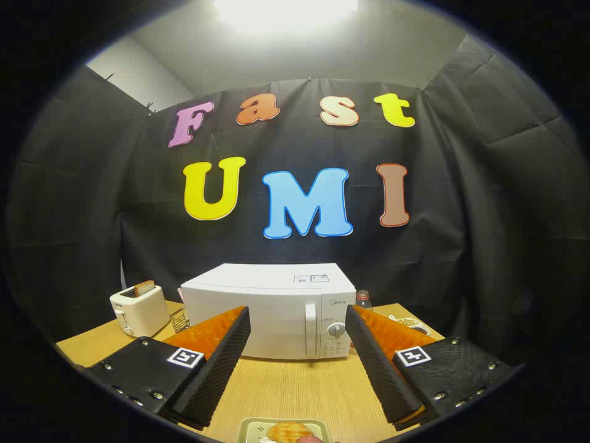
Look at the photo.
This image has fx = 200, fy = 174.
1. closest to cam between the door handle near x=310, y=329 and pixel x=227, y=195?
the door handle near x=310, y=329
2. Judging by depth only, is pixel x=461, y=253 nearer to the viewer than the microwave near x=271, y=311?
no
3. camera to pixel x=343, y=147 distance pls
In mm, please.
approximately 792 millimetres
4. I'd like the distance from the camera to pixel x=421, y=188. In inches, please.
approximately 29.1 inches
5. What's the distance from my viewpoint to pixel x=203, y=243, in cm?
approximately 80.8 centimetres
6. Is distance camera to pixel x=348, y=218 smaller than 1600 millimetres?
yes
